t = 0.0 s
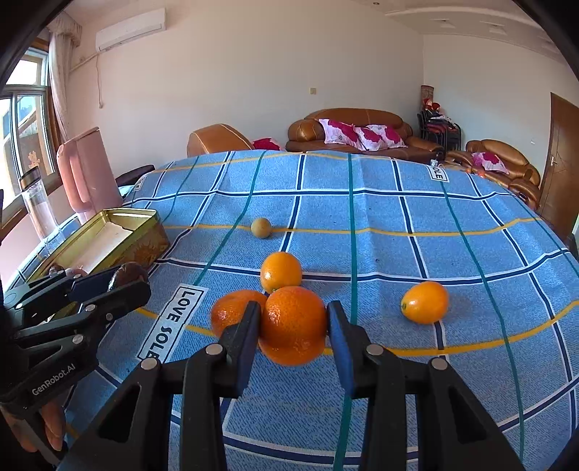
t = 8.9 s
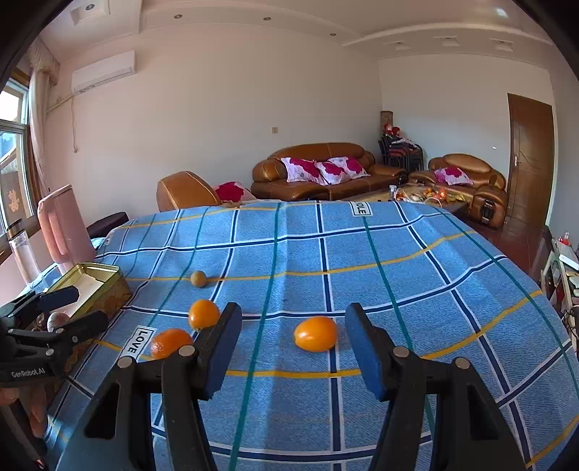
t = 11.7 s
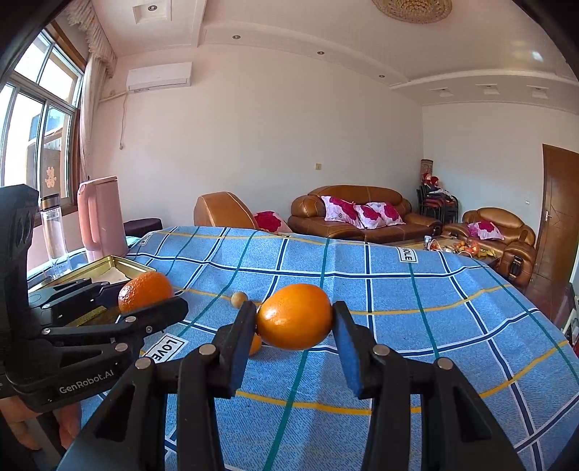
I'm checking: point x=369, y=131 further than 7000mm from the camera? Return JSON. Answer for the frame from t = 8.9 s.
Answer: {"value": false}
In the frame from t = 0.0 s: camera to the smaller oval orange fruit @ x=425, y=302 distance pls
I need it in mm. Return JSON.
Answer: {"value_mm": 145}
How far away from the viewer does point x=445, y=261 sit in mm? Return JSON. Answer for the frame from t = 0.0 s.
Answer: {"value_mm": 207}
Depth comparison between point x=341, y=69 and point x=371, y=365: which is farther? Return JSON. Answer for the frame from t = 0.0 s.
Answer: {"value": "point x=341, y=69"}
